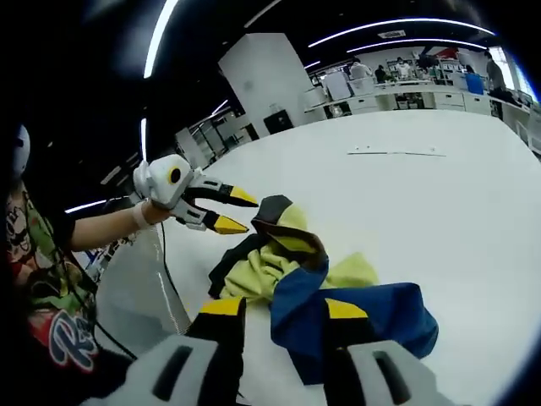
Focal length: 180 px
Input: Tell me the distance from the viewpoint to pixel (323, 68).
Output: 389.5 centimetres.
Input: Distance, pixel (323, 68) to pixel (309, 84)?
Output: roughly 249.1 centimetres
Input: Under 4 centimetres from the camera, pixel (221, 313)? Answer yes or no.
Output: no
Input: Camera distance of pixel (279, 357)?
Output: It's about 15.3 centimetres away.
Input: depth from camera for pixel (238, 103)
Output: It's roughly 289.8 centimetres from the lens.
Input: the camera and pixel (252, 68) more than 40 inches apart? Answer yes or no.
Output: yes
